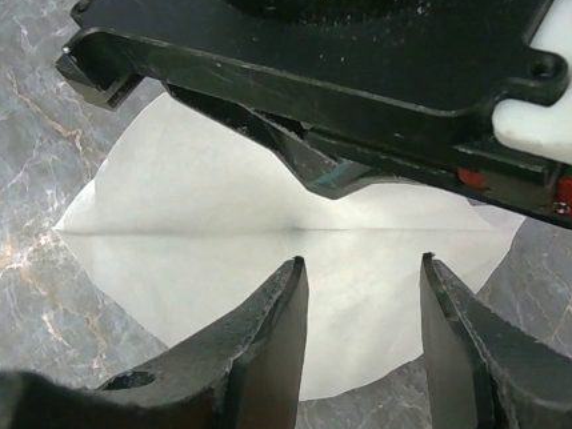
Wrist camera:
### What's the depth to the spot at column 562, row 119 (mm)? Tell me briefly.
61mm or so.

### I want to know how far the spot at column 171, row 69 is from the camera. (Unit: mm) Tell me briefly.
The camera is 98mm from the spot at column 171, row 69.

### Next, the distance between the spot at column 31, row 156 and the spot at column 190, row 389. (Unit: mm) Tell me briefly.
335mm or so.

### Can you tell how far the spot at column 302, row 5 is from the camera (mm)? Tell me briefly.
Roughly 80mm.

### How far from the spot at column 435, row 49 is the spot at column 562, row 119 (mm)? Tell me briefly.
That's roughly 18mm.

### Is the spot at column 31, row 156 farther from the camera than the spot at column 338, row 127, or is it the other way around? Tell me briefly.
The spot at column 31, row 156 lies farther out.

